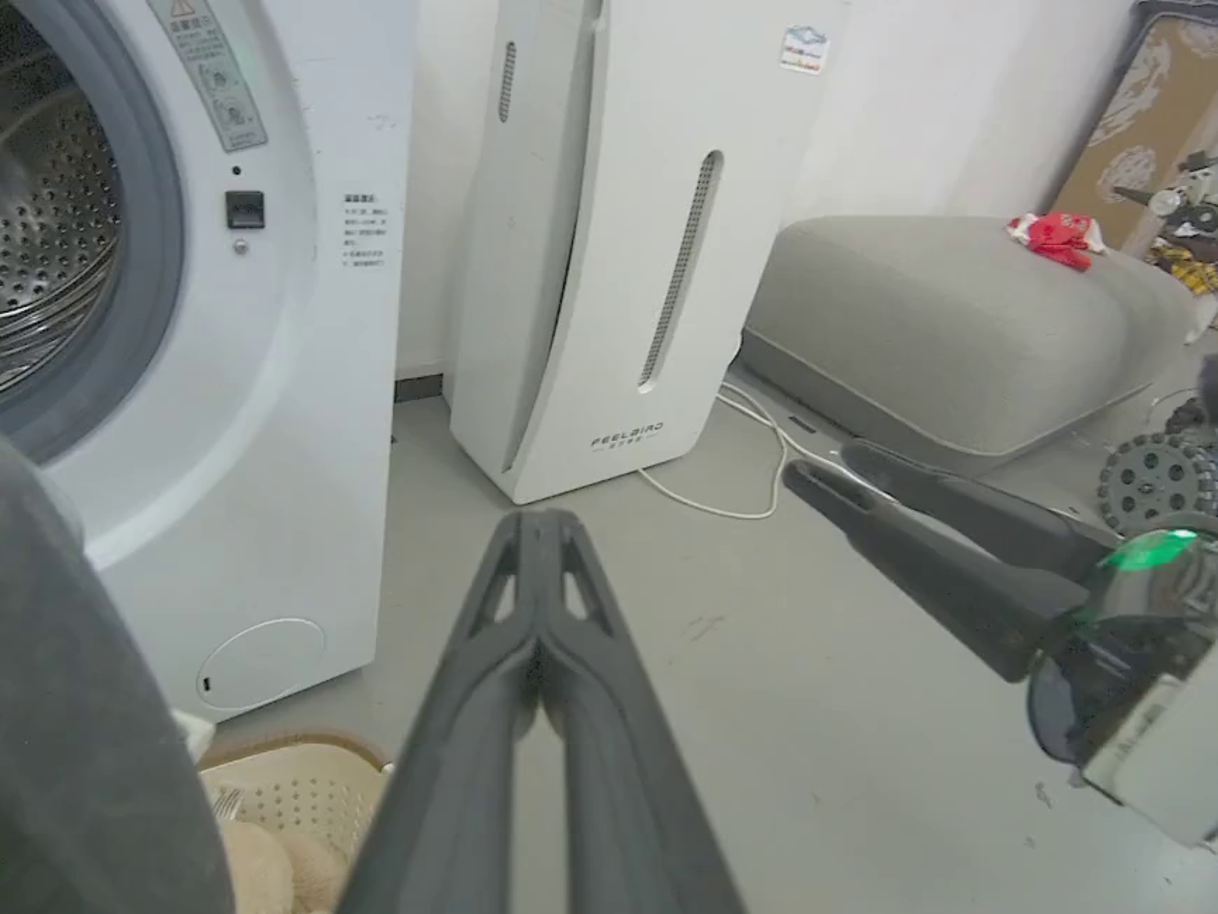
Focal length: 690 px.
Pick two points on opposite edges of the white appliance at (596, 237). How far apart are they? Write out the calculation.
Real size ≈ 40.0 cm
Edges: (469, 218), (763, 264)
Apparent size = √((763 − 469)² + (264 − 218)²) = 298 px
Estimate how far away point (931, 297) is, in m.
1.262
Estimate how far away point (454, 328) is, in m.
1.122
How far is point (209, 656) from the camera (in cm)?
57.5
